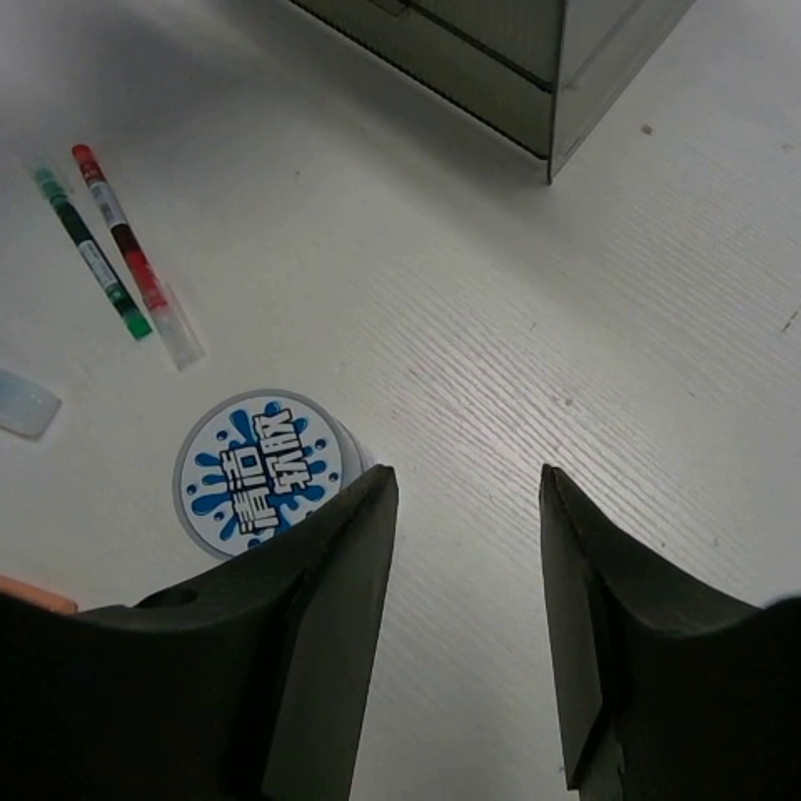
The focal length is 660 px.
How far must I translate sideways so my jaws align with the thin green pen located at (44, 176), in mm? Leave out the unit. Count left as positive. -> +235
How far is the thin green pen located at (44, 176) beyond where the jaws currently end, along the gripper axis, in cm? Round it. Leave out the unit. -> 23
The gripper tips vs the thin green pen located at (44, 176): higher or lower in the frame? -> lower
